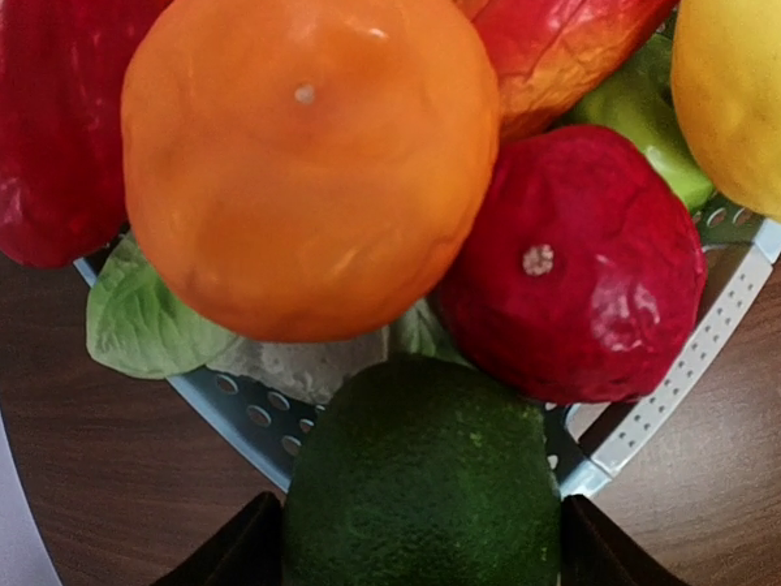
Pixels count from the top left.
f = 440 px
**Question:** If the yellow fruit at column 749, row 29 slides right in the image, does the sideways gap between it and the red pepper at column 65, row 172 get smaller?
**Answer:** no

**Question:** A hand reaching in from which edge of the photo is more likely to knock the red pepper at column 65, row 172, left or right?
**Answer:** left

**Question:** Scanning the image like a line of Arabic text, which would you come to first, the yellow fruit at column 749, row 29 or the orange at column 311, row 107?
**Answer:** the yellow fruit

